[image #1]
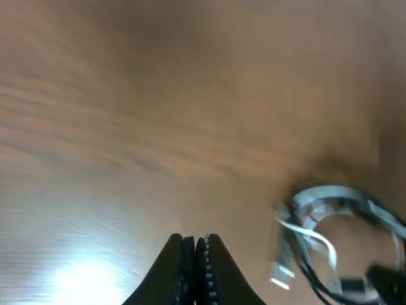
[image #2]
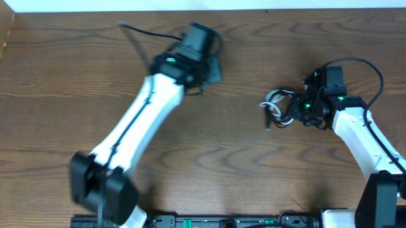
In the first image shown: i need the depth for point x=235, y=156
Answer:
About 30.9 cm.
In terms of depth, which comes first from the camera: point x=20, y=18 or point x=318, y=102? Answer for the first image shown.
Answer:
Point x=20, y=18.
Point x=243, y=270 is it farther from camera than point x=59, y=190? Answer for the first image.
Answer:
Yes.
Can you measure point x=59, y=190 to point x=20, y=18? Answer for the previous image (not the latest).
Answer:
About 15.5 cm.
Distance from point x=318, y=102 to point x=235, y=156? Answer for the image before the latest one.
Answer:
About 13.4 cm.
